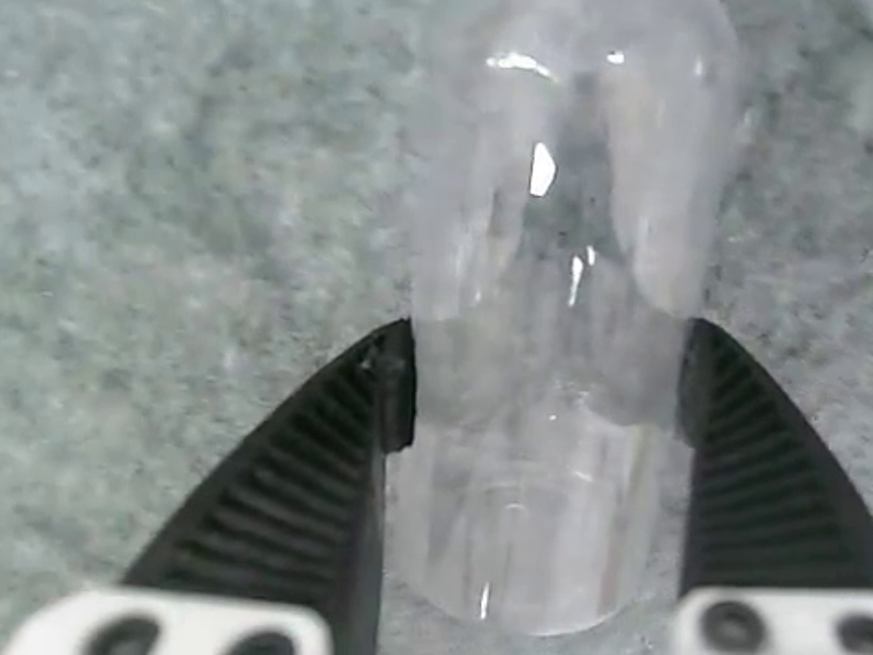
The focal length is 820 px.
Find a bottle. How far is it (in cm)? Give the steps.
Position in the image: (579, 125)
Opposite edges: (418, 210), (714, 231)
Apparent size = √((714 − 418)² + (231 − 210)²) = 297 px
True size ≈ 4.8 cm
Distance = focal length × true size ÷ apparent size = 820 × 4.8 ÷ 297 = 13.3 cm
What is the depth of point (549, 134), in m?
0.122
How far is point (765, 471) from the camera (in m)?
0.100
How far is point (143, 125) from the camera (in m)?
0.131
